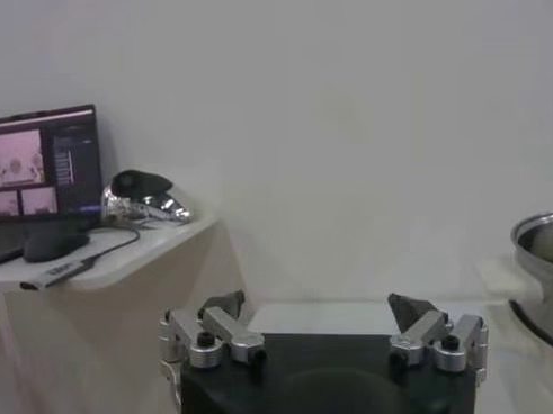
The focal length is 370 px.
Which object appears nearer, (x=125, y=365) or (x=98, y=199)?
(x=98, y=199)

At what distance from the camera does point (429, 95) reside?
640 millimetres

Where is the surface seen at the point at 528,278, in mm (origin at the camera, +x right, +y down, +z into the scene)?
(230, 65, 319)

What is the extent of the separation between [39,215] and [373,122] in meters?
0.767

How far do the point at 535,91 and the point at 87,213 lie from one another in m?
0.910

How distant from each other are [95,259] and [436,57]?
2.098 ft

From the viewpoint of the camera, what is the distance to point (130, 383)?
951 mm

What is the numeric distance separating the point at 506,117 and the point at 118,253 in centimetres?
67.6

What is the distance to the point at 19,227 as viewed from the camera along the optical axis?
0.845m

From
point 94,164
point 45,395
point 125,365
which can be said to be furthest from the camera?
point 45,395

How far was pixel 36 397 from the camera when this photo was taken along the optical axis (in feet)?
3.445

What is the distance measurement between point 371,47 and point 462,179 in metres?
0.289

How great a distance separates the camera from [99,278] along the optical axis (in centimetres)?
49.2

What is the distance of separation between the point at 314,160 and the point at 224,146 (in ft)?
0.619

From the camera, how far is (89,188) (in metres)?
0.833

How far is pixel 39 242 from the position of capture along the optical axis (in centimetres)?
60.5

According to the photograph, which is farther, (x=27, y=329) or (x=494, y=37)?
(x=27, y=329)

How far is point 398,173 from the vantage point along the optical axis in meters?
0.679

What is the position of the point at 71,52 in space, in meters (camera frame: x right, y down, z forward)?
(-0.441, -0.334, 0.830)

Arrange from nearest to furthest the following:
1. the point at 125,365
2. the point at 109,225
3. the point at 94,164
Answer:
the point at 109,225, the point at 94,164, the point at 125,365

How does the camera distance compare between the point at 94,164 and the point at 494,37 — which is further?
the point at 94,164

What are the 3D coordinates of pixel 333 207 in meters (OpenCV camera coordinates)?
(0.115, 0.001, 0.725)

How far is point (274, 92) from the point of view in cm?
71.9
